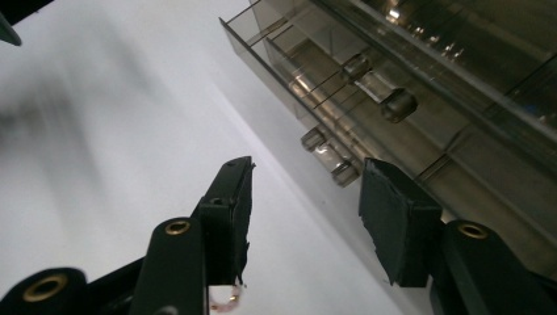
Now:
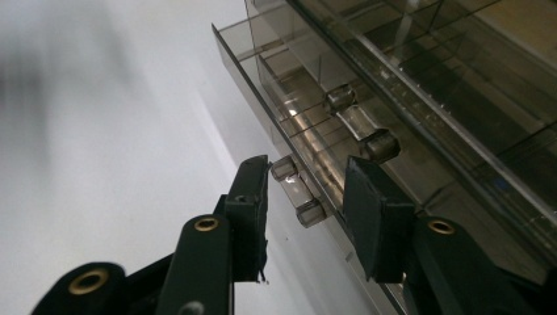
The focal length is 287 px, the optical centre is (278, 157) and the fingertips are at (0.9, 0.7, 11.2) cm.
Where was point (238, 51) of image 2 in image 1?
[247, 38]
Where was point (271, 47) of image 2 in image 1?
[276, 28]
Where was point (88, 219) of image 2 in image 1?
[146, 216]
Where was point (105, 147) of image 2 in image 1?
[143, 150]
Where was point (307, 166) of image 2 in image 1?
[334, 133]
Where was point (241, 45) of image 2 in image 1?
[248, 31]
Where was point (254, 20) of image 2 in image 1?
[256, 5]
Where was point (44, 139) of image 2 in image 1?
[87, 154]
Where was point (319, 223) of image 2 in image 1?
[352, 183]
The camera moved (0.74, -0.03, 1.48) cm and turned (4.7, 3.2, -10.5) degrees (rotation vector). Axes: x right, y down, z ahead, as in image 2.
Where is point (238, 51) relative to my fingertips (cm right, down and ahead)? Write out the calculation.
Same point in image 1: (247, 38)
Lens distortion: small
Without the rotation = (247, 38) rotated by (-4.7, -3.2, 10.5) degrees = (252, 59)
Disparity in x = 252 - 238 = 14 px
Pixels from centre = 252 - 278 = -26 px
Depth = (focal length * move right - pixels from centre * move ahead) / disparity = (287 * 0.74 - (-26) * 1.48) / 14 = (212.38 - (-38.48)) / 14 = 250.86 / 14 = 17.9 cm
Right of the camera = (x - centre x) * depth / focal length = (238 - 278) * 17.9 / 287 = -2.5 cm
Down from the camera = (y - centre y) * depth / focal length = (51 - 157) * 17.9 / 287 = -6.6 cm
Offset = (right, down, depth) - fingertips = (-2.5, -6.6, 17.9) - (0.9, 0.7, 11.2) = (-3.4, -7.3, 6.7) cm
If I closed now, would that point be between the fingertips? no
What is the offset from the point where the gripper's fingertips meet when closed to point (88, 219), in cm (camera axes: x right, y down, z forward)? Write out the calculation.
Same point in image 1: (146, 216)
Lens distortion: small
Without the rotation = (146, 216) rotated by (-4.7, -3.2, 10.5) degrees = (112, 215)
Disparity in x = 112 - 88 = 24 px
Pixels from centre = 112 - 278 = -166 px
Depth = (focal length * move right - pixels from centre * move ahead) / disparity = (287 * 0.74 - (-166) * 1.48) / 24 = (212.38 - (-245.68)) / 24 = 458.06 / 24 = 19.1 cm
Right of the camera ~ -12.8 cm
Down from the camera ~ 4.2 cm
Offset = (right, down, depth) - fingertips = (-12.8, 4.2, 19.1) - (0.9, 0.7, 11.2) = (-13.7, 3.5, 7.9) cm
If I closed now, would that point be between the fingertips? no
